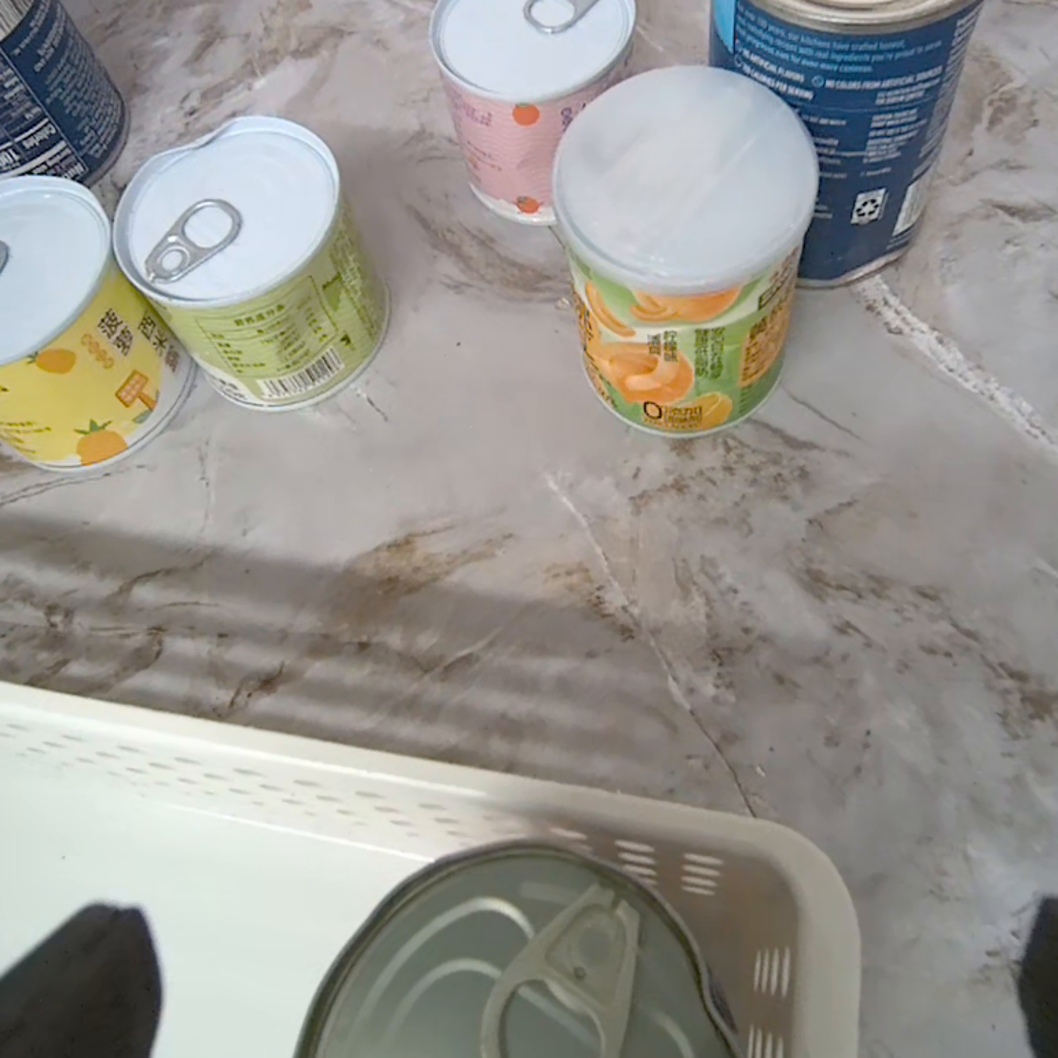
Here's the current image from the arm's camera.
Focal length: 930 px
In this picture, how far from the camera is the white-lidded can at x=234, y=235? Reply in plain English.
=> I'd estimate 30 cm.
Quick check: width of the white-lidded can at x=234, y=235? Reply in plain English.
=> Something like 6 cm.
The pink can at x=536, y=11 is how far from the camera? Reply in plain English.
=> Roughly 34 cm from the viewpoint.
